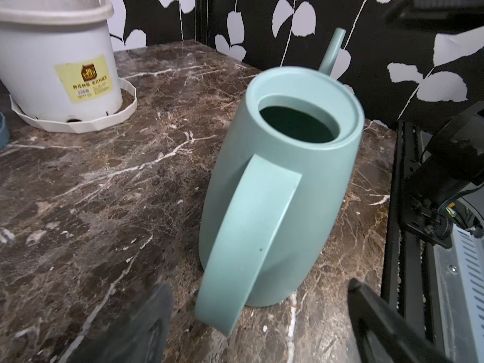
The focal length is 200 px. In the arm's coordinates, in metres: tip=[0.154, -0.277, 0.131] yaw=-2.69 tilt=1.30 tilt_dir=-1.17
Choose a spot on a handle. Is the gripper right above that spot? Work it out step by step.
Handle: pixel (251, 239)
Spot straight below the gripper: (233, 347)
Gap right in the picture ≈ -0.007 m, ignoring height (the point only appears right of the landing spot because of the viewpoint)
Gap up in the picture ≈ 0.015 m
Picture right, in the arm's axes = (cos(yaw), sin(yaw)) = (cos(-2.69), sin(-2.69)) = (-0.900, -0.436)
Picture up, in the arm's axes = (-sin(yaw), cos(yaw)) = (0.436, -0.900)
Move = gap right · picture right + gap up · picture up = -0.007 · (-0.900, -0.436) + 0.015 · (0.436, -0.900) = (0.013, -0.010) m
Target = tip + move = (0.154, -0.277) + (0.013, -0.010) = (0.167, -0.287) m
Length of the move = √(0.013² + (-0.010)²) = 0.016 m
Lined up (within 0.02 m)? 0.016 < 0.02, so yes
